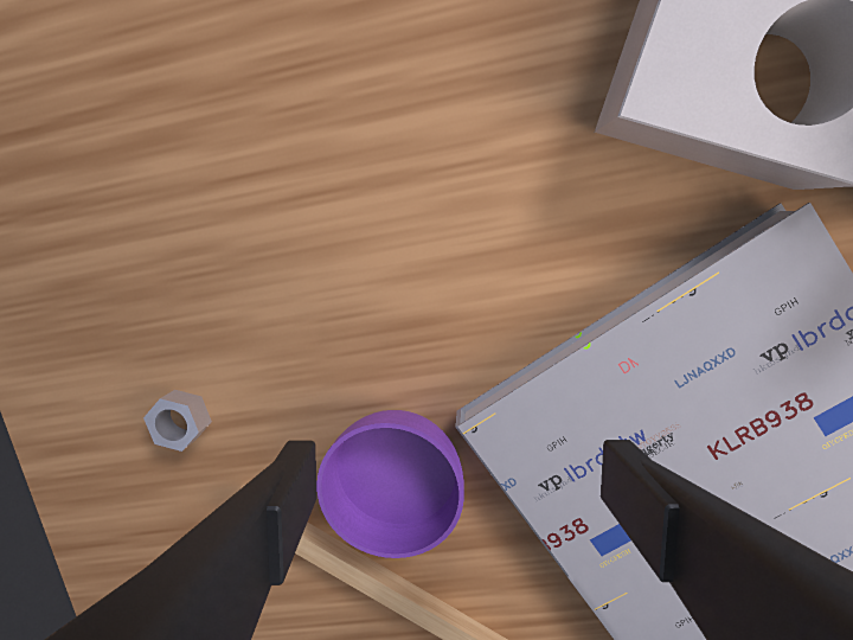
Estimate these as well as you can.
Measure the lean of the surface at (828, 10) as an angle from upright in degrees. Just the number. 0
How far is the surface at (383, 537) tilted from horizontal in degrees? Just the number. 84
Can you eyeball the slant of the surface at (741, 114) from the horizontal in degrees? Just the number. 0
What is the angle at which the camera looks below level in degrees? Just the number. 77
